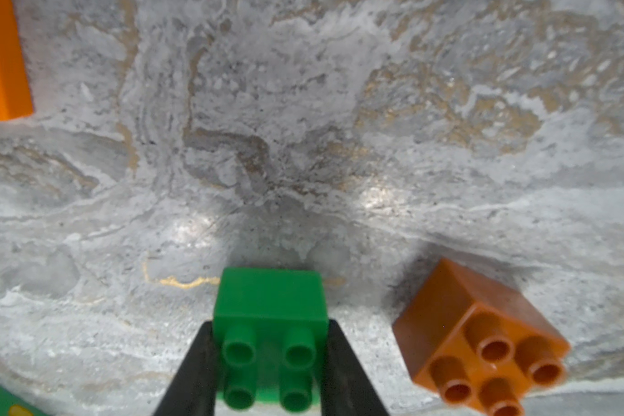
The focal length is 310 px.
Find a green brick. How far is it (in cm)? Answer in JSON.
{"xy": [269, 312], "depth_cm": 8.2}
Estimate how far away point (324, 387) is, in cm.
8.8
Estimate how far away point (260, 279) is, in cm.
9.4
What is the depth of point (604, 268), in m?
0.10
